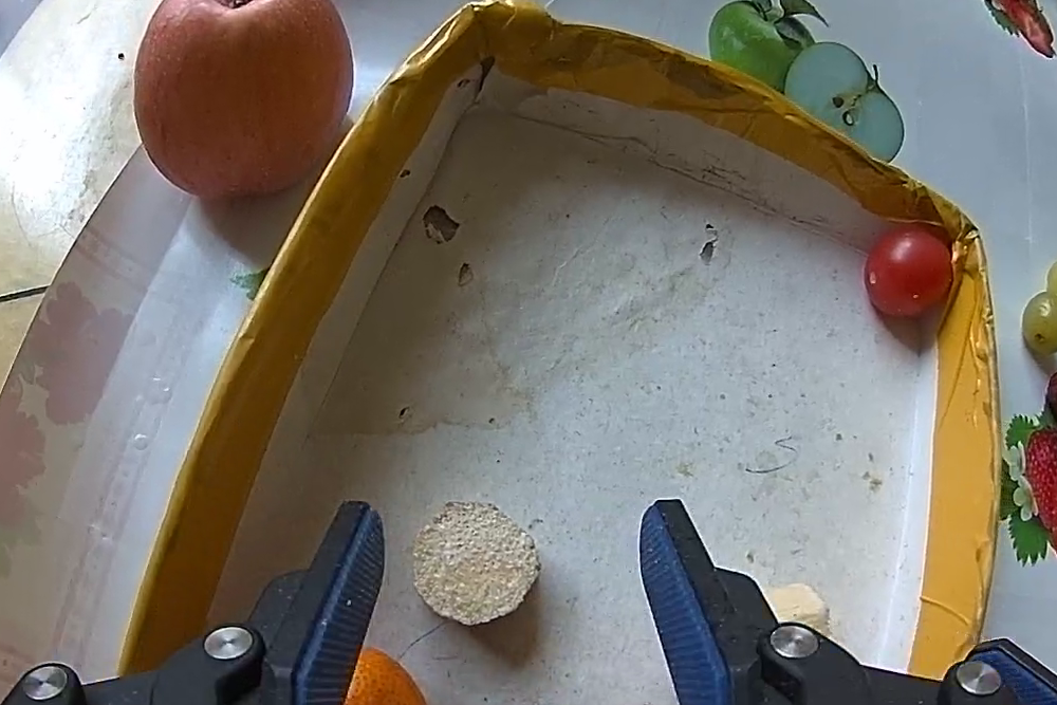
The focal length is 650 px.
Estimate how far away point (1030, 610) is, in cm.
17.0
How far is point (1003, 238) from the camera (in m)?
0.221
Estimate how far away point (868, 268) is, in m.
0.192
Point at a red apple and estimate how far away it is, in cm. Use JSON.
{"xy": [245, 62], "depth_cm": 14.7}
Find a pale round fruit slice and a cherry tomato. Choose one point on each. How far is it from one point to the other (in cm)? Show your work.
Pale round fruit slice: at (475, 559), depth ~ 14.7 cm
Cherry tomato: at (909, 268), depth ~ 18.0 cm
Offset in the image plane ~ 15.5 cm
Depth offset = 18.0 - 14.7 = 3.3 cm
Distance = sqrt(offset in the image plane**2 + depth offset**2) = sqrt(15.5**2 + 3.3**2) = 15.8 cm
